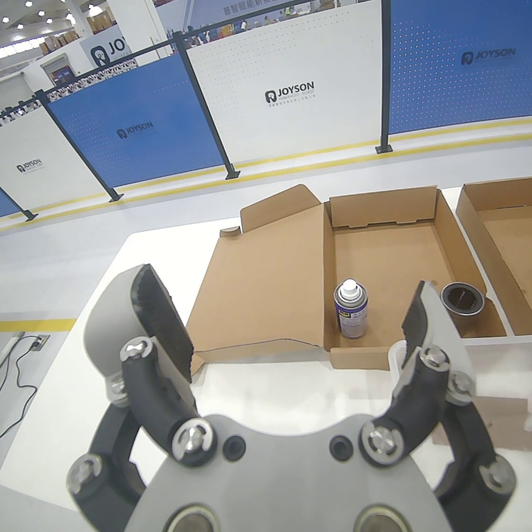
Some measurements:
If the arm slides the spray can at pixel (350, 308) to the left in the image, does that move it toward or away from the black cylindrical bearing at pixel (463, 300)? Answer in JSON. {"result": "away from"}
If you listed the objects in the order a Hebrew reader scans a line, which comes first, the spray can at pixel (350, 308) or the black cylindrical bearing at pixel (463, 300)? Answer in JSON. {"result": "the black cylindrical bearing"}
